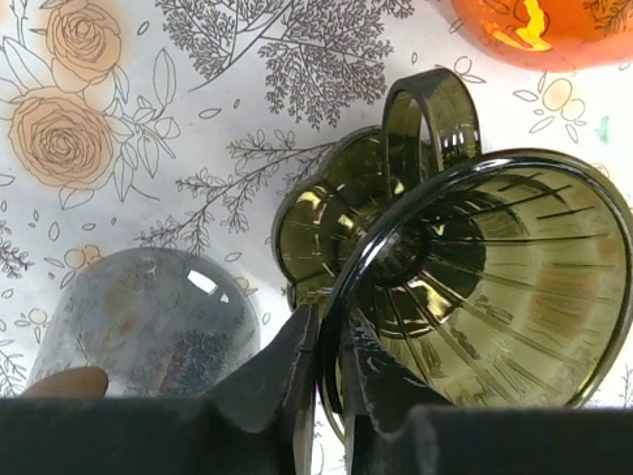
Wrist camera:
Of the pair pixel <86, 0> and pixel <336, 397>, the one farther out is pixel <86, 0>.
The depth at pixel <524, 242> is 172 mm.
Pixel <253, 111> and pixel <629, 127> are 156 mm apart.
A straight line from pixel <524, 242> to pixel <554, 123> would be 66 mm long.
Measured in 3D, the distance from pixel <336, 397> to pixel <86, 0> is 162 mm.
Judging by eye, pixel <153, 238> is 222 mm from the camera.
The z-distance from the camera to pixel <554, 123> is 207 mm.
The distance between the camera and pixel <629, 127> comes out to 208 mm.
